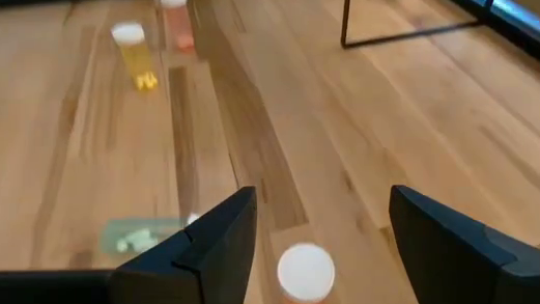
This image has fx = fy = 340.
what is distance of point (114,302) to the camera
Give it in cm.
Looks like 3.8cm.
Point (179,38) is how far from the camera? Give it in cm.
I'd estimate 39.9cm.
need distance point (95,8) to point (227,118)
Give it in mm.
About 323mm.
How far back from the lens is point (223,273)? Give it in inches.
I'd estimate 2.9in.
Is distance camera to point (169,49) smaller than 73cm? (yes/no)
yes
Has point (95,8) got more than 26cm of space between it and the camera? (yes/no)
yes
